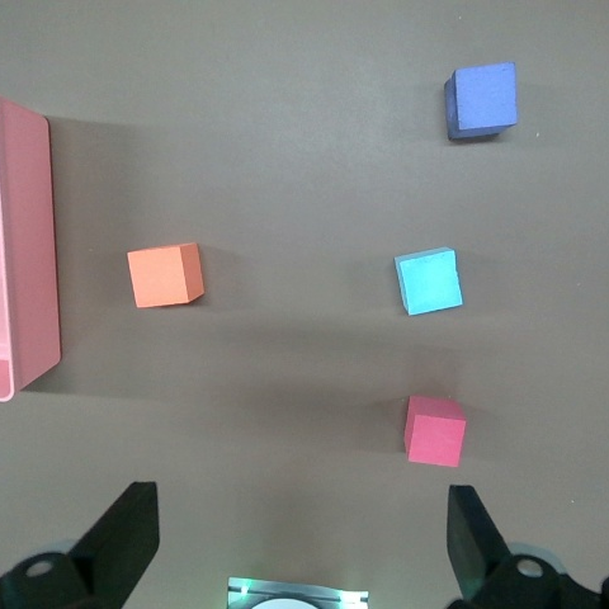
Q1. how much do we translate the arm in the plane perpendicular to the gripper's axis to target the block located at (426,273)
Use metres.
A1. Right by 0.106 metres / up by 0.069 metres

Q2. Along the line the hand is pointing, how far ahead of the fingertips does the block located at (426,273) lie? Use metres.
A2. Approx. 0.365 metres

